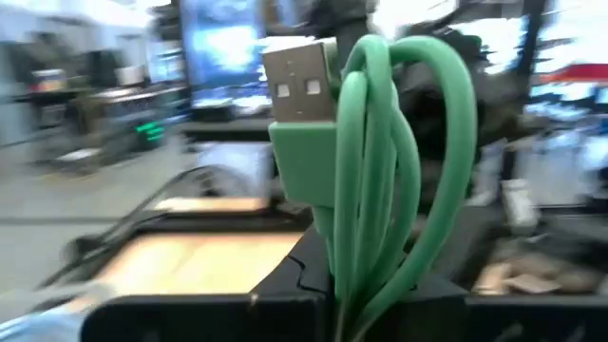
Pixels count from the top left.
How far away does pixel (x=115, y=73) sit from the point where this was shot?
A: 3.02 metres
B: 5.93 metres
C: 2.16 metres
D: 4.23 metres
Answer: D: 4.23 metres
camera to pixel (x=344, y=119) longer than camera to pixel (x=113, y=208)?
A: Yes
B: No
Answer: B: No
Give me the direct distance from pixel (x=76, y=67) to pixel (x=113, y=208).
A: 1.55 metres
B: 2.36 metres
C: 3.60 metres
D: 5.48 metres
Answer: B: 2.36 metres
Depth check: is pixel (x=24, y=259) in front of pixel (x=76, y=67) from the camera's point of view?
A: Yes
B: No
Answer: A: Yes
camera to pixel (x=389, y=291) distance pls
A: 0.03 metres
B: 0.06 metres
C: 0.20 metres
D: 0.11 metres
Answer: B: 0.06 metres
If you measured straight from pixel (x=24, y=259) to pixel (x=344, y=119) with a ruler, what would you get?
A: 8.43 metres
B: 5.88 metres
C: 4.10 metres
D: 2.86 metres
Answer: D: 2.86 metres
